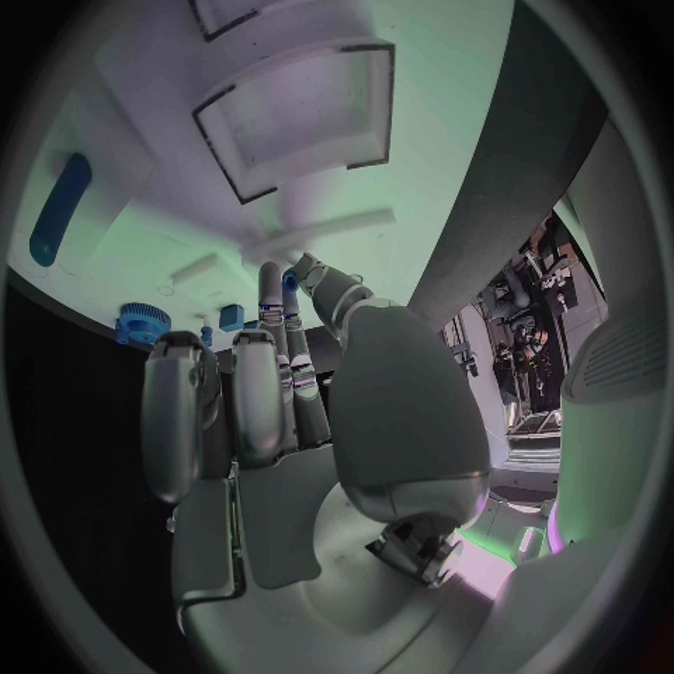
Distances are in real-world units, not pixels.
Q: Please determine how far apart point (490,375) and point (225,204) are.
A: roughly 331.8 cm
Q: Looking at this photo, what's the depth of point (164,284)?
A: I'd estimate 12.4 cm.
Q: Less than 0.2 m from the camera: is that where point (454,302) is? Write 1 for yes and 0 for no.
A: 0
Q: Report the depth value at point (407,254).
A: It's roughly 16.0 cm from the lens.
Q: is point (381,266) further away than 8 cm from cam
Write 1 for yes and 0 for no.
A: 1
